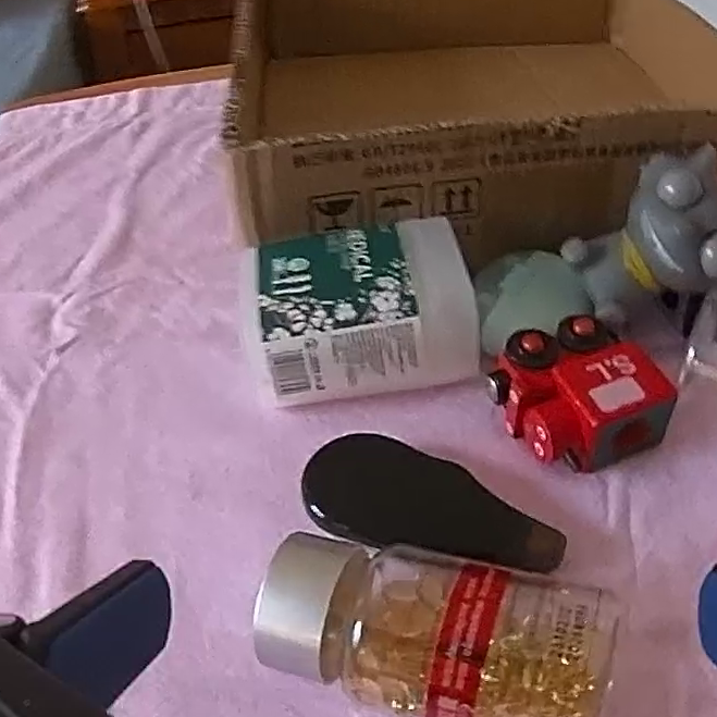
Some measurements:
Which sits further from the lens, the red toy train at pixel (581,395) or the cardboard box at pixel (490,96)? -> The cardboard box.
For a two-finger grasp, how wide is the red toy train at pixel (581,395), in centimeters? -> Roughly 5.6 cm.
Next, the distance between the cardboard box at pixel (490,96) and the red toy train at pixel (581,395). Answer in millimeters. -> Roughly 254 mm.
